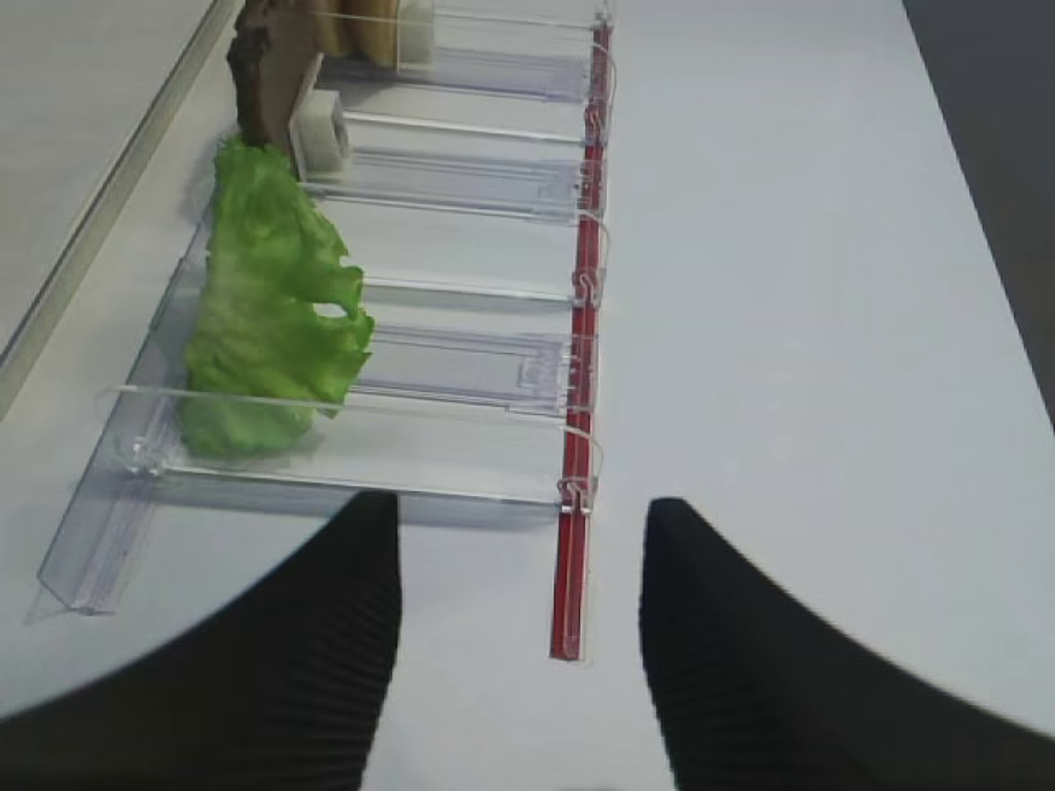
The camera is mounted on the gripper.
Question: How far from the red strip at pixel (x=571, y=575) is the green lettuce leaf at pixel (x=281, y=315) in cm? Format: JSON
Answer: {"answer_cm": 14.1}

